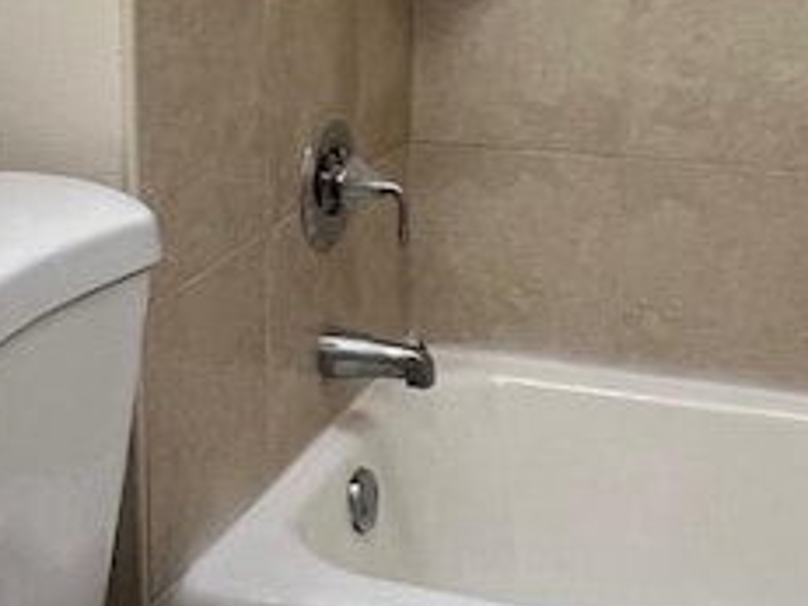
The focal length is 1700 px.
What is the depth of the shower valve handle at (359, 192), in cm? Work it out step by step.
Opposite edges: (334, 121), (334, 244)
Actual span ~ 13.5 cm
Span in the image = 244 - 121 = 123 px
Depth = focal length * actual span / span in the image = 1700 * 13.5 / 123 = 186.6 cm
